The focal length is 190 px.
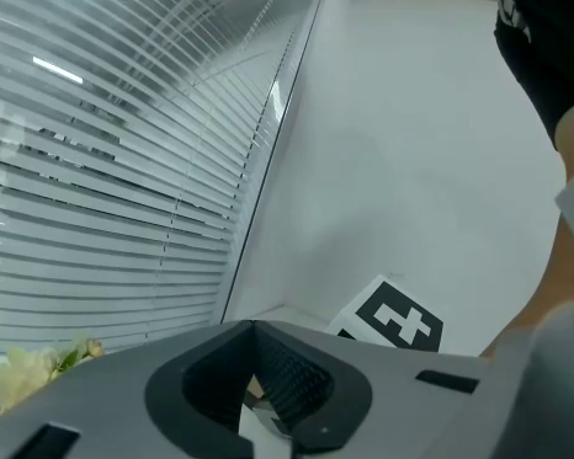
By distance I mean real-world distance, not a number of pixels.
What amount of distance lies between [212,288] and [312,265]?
0.387m

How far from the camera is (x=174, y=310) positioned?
27.8cm

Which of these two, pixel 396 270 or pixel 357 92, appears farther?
pixel 357 92

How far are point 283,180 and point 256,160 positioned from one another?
3.82 inches

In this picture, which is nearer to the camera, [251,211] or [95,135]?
[95,135]

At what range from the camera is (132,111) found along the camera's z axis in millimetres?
163

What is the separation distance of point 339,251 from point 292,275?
0.190 m

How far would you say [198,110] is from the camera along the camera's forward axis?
246mm

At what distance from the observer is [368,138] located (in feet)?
2.041

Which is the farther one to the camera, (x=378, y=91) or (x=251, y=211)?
(x=378, y=91)

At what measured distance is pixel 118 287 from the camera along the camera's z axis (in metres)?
0.192

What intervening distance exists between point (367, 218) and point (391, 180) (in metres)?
0.150

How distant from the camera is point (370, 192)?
60.3 cm

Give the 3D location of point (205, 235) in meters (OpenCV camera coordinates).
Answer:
(-0.148, 0.011, 0.315)

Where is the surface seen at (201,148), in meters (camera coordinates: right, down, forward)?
(-0.138, -0.136, 0.269)

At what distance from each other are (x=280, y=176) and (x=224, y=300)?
1.048 ft

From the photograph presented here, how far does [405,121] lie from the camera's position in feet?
1.872

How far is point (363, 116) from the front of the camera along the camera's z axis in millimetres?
637

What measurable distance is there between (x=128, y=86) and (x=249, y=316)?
1.673 ft

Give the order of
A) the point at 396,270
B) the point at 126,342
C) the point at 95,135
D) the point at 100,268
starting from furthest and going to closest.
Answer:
the point at 396,270 → the point at 126,342 → the point at 100,268 → the point at 95,135

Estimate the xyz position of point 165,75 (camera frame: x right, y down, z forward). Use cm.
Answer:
(-16.5, -22.4, 18.4)

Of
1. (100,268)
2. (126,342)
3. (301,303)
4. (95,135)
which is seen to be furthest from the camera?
(301,303)

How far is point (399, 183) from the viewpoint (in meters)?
0.564
